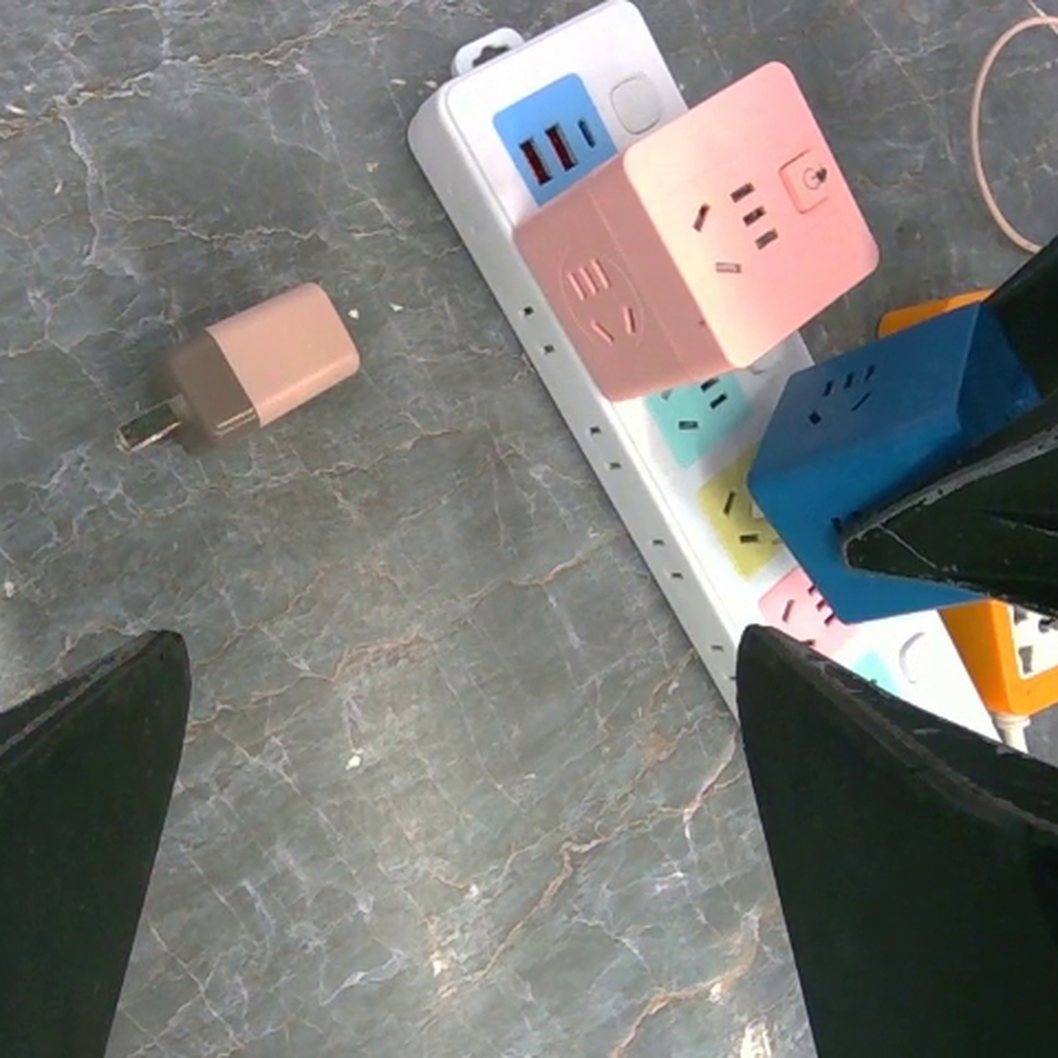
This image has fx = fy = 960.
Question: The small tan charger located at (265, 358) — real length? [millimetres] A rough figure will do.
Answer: Around 68 millimeters

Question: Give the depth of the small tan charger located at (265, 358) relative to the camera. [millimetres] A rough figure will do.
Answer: Around 231 millimeters

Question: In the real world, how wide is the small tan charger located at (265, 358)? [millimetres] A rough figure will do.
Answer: Around 26 millimeters

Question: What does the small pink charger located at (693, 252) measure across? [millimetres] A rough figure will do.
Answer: Around 80 millimeters

